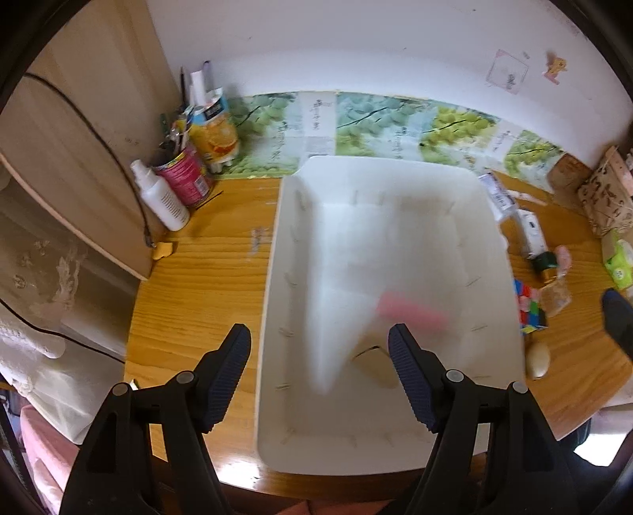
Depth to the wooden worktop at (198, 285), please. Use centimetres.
About 29.4 centimetres.
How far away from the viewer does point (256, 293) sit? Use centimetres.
About 28.7 centimetres from the camera.
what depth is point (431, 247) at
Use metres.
That's 0.299 metres.
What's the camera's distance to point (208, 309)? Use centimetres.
Its depth is about 28.1 centimetres.
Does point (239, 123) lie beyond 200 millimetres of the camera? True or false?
true
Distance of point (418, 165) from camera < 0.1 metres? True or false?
false
